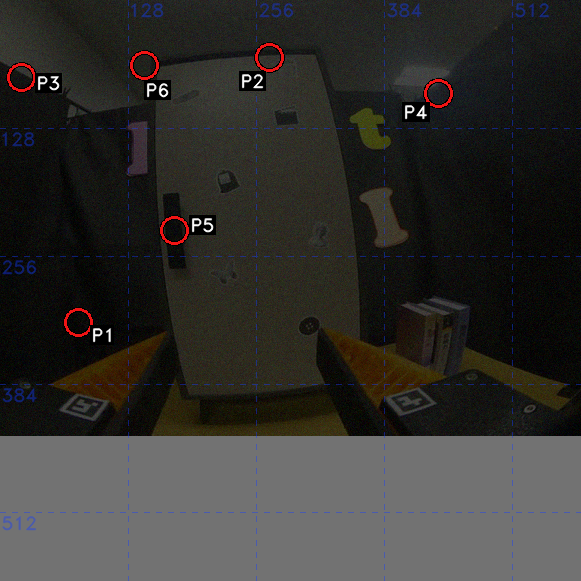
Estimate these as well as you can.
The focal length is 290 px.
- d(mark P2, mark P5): 458 millimetres.
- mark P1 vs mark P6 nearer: Mark P1.
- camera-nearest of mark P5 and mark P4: Mark P5.
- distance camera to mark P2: 548 millimetres.
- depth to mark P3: 824 millimetres.
